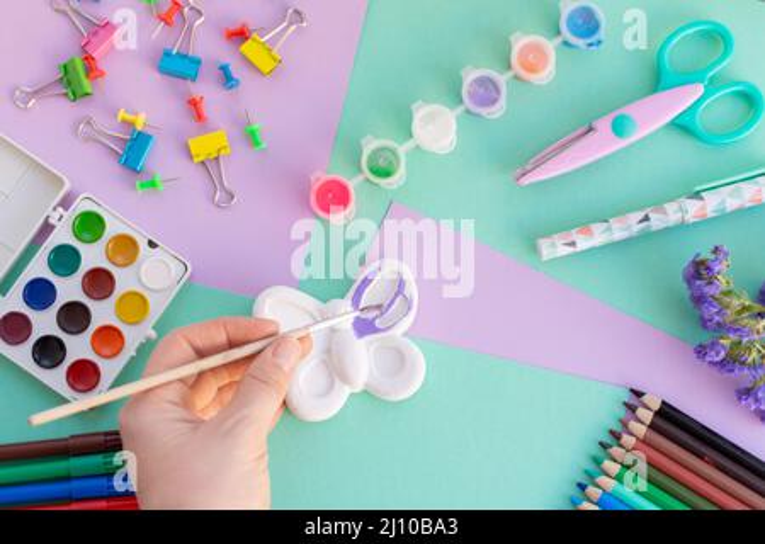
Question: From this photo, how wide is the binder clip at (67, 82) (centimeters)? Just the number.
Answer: 2.0

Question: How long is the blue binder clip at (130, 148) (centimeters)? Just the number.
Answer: 4.0

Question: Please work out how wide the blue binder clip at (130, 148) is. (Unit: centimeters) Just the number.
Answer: 1.9

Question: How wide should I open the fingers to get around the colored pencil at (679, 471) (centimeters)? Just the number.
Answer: 0.7

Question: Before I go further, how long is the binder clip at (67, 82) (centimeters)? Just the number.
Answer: 4.2

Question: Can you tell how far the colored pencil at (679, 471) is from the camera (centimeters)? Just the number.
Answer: 71.6

